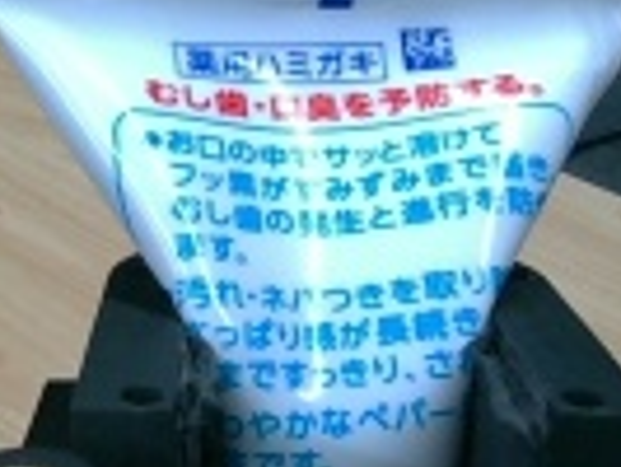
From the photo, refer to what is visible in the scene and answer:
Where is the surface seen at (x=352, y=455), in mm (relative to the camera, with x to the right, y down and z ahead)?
(3, 19, 88)

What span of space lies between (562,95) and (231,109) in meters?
0.031

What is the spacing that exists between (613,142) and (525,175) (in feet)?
5.060

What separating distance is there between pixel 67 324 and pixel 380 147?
0.339 metres

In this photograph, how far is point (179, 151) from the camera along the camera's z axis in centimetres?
8.9

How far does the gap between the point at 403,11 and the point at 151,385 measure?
1.61 inches

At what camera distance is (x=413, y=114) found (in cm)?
9.2

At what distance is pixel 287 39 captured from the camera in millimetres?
91

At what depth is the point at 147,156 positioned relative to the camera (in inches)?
3.53

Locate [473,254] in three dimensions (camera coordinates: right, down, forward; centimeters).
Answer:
(1.4, 0.2, 9.1)

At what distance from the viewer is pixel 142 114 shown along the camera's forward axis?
9.0cm

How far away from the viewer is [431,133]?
9.2 cm

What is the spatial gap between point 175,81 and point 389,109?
19mm

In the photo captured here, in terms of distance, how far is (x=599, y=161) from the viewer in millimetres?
1537

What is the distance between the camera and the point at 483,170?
0.303 ft

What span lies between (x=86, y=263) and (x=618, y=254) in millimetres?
225

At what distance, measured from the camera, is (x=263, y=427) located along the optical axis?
0.087m

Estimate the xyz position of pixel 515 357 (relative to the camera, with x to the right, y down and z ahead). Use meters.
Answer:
(0.017, 0.010, 0.086)
